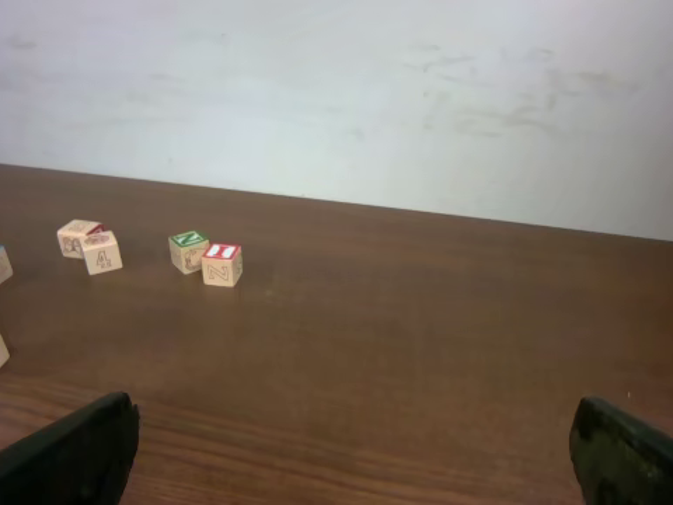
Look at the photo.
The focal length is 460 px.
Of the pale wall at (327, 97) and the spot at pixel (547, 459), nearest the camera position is the spot at pixel (547, 459).
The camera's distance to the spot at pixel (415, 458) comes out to 28.6 cm.
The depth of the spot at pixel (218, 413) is 31.1 cm.
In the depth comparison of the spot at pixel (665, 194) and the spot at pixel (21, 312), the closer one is the spot at pixel (21, 312).
